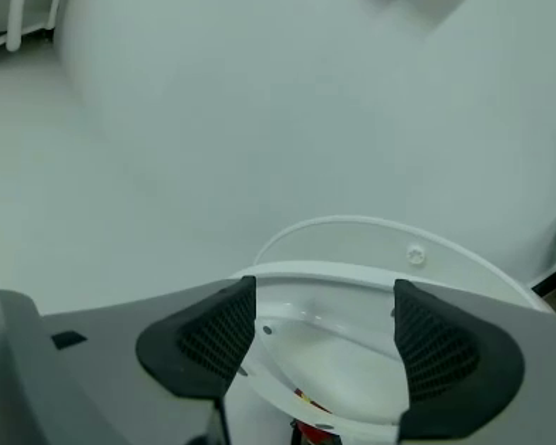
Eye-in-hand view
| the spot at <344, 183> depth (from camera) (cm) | 49 |
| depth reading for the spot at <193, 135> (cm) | 62 |
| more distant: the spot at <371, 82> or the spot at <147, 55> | spot at <147, 55> |
